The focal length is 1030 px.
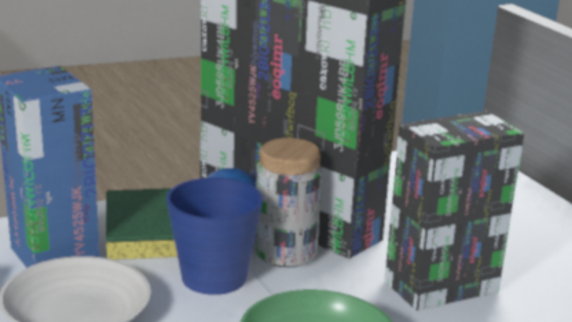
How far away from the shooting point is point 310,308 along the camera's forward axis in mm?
883

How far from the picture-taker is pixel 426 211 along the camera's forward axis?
34.83 inches

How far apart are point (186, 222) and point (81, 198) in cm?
10.9

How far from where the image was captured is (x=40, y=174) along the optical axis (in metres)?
0.903

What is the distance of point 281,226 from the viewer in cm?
96.2

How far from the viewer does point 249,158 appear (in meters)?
1.060

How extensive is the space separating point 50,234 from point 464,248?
37.3 centimetres

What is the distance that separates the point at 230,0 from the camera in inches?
39.94

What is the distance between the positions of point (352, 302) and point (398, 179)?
0.120 metres

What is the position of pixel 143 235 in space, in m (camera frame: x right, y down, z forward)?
(-0.136, 0.071, 0.977)

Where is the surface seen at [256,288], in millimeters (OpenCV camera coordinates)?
(-27, 117, 946)

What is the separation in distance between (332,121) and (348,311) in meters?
0.190

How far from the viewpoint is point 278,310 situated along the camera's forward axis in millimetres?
874

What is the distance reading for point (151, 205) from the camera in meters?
1.037
